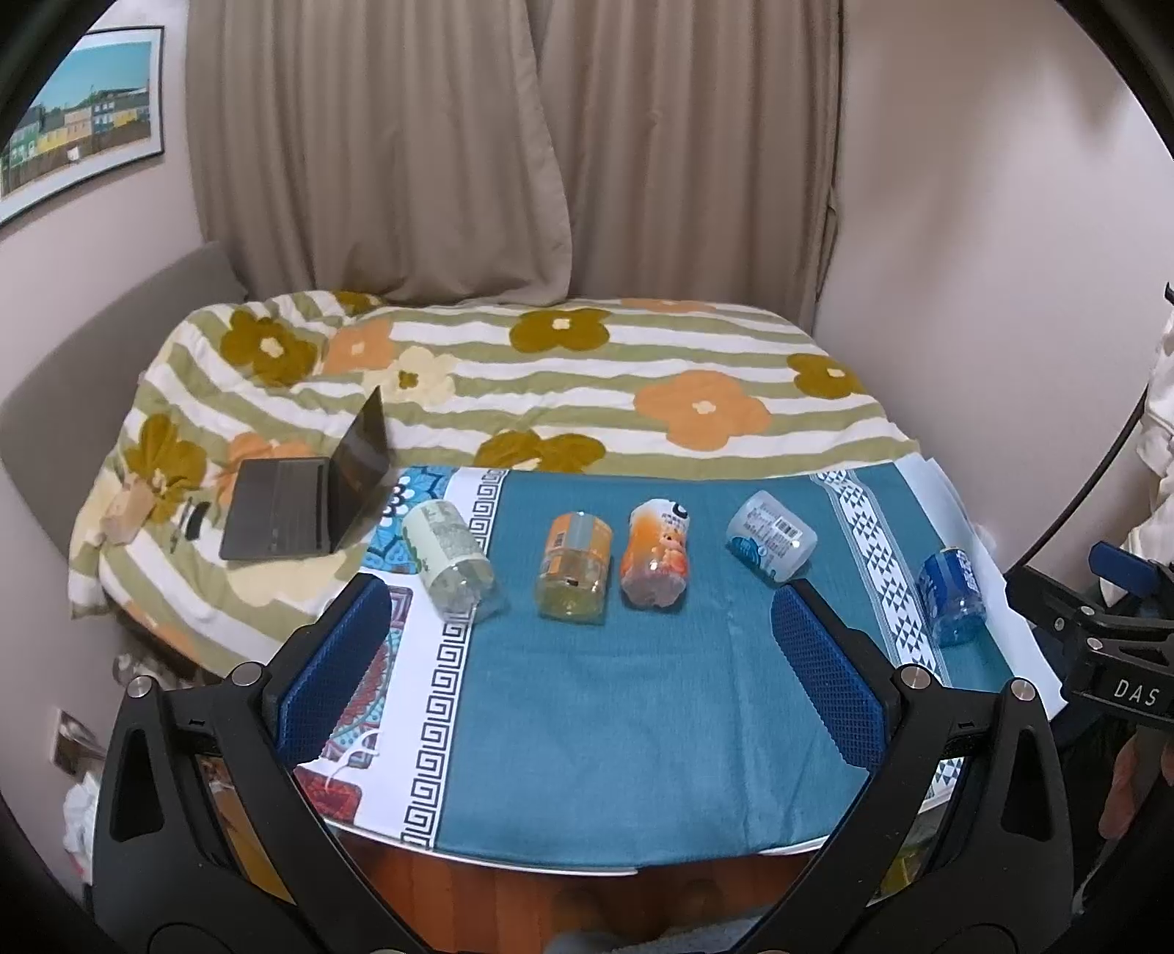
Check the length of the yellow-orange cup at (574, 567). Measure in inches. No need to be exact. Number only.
4

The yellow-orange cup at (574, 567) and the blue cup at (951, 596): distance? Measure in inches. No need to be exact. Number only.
15

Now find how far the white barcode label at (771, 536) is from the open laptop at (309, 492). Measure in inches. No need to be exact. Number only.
31

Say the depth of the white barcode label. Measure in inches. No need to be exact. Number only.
15

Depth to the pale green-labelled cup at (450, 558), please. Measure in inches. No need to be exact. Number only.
14

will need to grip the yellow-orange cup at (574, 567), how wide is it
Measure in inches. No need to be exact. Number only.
2

